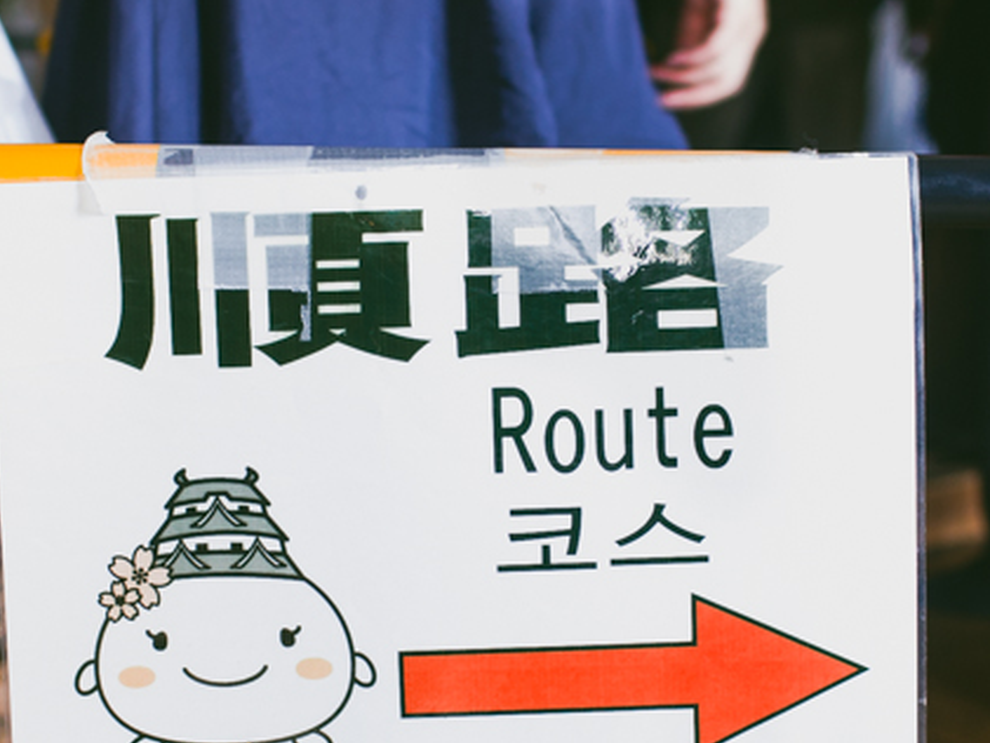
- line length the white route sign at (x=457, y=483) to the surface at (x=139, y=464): 14.6cm
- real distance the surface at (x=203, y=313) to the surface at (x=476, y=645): 20.0cm
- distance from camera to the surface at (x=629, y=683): 94.0cm
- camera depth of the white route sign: 92.9cm
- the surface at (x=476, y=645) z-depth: 93.6cm
